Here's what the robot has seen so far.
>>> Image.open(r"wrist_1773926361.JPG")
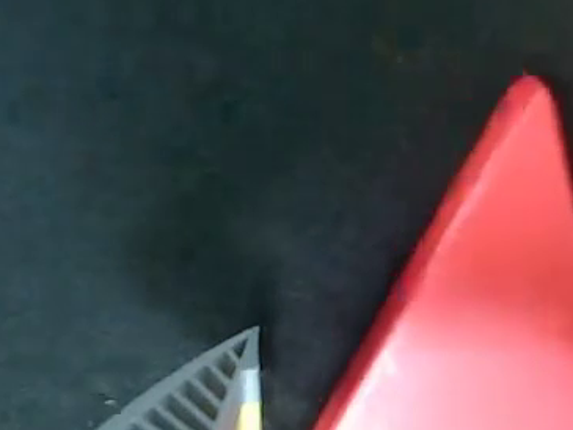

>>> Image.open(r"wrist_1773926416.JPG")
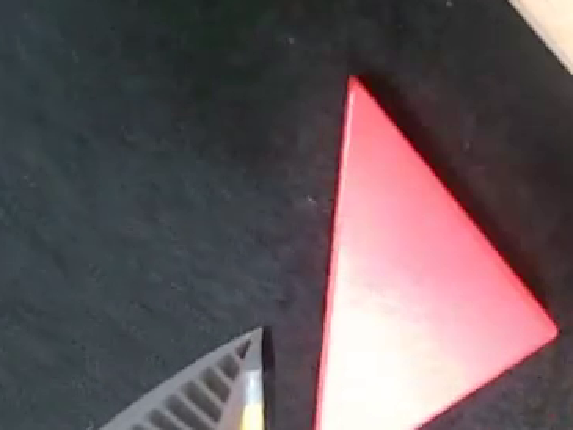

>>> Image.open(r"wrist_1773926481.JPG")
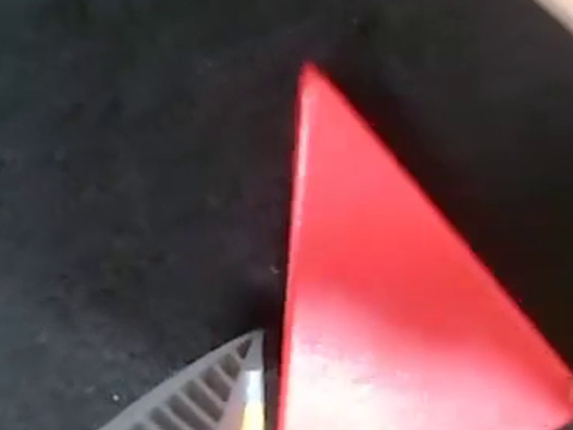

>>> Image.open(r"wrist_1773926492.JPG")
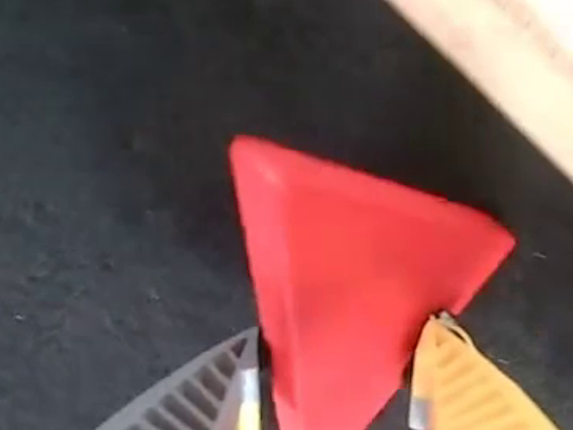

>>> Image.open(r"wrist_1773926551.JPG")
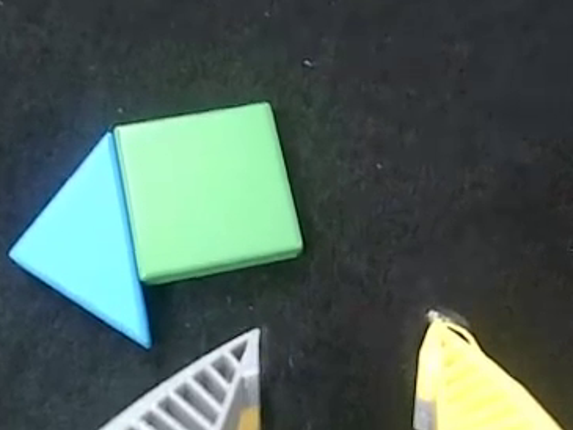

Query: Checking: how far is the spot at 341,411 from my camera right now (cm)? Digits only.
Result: 15.3
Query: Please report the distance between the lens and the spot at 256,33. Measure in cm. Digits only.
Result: 17.4
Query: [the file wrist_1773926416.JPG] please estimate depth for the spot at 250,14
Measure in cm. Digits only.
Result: 13.2
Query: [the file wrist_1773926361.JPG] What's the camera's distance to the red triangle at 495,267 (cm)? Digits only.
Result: 11.1
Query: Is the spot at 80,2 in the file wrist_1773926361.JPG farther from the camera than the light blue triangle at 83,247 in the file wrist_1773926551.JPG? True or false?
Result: false
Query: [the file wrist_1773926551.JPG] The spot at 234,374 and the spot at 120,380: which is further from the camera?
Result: spot at 120,380
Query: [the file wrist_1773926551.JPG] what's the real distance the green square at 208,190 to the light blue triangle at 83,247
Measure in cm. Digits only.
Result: 2.8
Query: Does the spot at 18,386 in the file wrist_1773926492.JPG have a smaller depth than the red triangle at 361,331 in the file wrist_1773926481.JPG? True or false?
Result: false
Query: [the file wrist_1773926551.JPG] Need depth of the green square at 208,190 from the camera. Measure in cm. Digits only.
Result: 15.4
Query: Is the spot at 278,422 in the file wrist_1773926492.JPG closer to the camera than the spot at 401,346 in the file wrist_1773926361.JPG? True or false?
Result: false
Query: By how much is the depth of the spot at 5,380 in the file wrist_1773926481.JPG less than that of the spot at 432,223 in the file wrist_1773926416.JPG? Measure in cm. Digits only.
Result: 2.8
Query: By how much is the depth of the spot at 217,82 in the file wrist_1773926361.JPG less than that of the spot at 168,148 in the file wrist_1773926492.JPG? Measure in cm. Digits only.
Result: 2.0
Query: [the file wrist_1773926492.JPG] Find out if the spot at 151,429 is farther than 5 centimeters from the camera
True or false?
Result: true
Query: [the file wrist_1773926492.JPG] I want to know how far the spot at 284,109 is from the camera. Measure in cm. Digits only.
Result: 12.3
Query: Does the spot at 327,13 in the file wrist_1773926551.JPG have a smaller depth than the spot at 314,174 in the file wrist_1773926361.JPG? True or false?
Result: false
